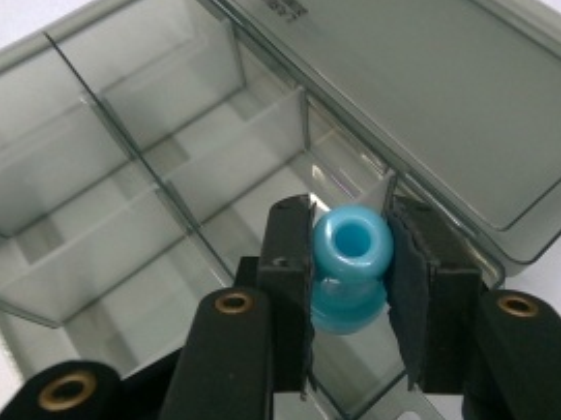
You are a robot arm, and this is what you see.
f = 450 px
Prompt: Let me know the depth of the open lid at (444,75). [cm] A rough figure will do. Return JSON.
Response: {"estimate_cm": 21}

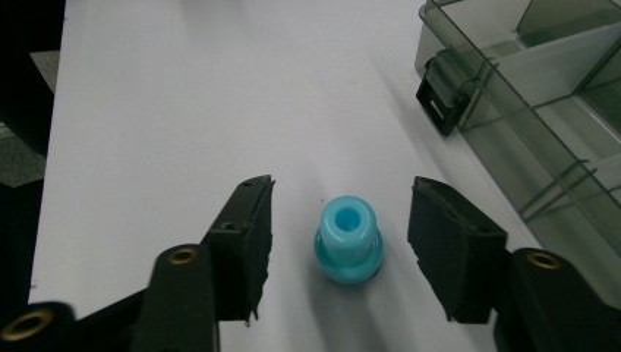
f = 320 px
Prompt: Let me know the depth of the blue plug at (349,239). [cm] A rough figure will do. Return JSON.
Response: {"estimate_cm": 10}

